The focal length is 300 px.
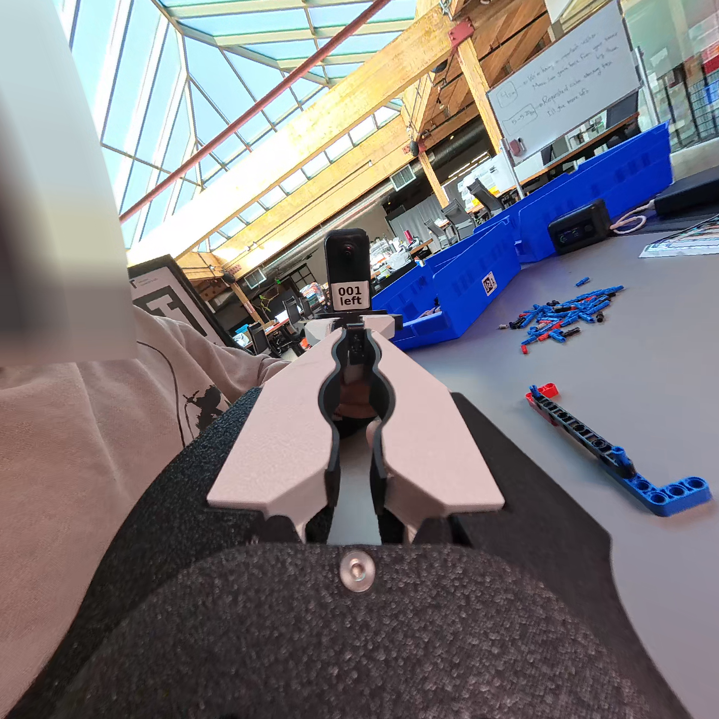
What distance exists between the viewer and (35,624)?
0.16 metres

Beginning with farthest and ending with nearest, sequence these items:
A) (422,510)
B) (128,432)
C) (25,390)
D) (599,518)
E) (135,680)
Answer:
(128,432), (25,390), (599,518), (422,510), (135,680)

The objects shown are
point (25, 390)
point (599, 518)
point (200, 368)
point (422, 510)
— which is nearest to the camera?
point (422, 510)

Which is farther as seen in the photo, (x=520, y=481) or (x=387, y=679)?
(x=520, y=481)

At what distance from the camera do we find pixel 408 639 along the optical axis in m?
0.04

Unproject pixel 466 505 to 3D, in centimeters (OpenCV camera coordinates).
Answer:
(2.2, 3.1, 6.3)

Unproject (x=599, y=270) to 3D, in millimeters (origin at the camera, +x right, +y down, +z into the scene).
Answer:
(313, -116, 393)

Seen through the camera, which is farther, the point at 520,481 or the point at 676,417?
the point at 676,417

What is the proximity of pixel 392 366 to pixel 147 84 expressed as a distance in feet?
21.31

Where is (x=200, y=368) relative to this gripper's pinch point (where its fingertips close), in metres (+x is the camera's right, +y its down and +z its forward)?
(-0.201, 0.026, 0.228)

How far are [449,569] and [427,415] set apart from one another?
4.1 cm

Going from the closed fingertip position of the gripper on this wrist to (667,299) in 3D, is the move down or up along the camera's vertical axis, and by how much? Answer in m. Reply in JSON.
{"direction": "up", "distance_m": 0.039}

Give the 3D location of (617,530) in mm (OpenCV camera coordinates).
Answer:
(118, 79, 138)

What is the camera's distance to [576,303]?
1.093 ft

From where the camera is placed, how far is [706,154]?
317.6 cm

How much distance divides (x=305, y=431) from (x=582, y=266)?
20.29 inches

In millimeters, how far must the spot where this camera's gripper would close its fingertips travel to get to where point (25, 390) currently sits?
241

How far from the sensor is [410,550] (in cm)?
5.2

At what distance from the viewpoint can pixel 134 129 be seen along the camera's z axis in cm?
459.7

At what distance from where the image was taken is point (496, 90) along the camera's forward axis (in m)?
2.38

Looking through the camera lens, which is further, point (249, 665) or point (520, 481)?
point (520, 481)

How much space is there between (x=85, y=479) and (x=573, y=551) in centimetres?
28.2

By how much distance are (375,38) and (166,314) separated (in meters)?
6.69

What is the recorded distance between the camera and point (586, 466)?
0.17 metres

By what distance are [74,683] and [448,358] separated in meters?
0.41

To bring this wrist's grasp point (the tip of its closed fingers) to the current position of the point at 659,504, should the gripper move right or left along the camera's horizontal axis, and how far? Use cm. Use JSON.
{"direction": "right", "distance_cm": 13.1}

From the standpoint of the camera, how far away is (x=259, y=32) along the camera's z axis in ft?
15.27
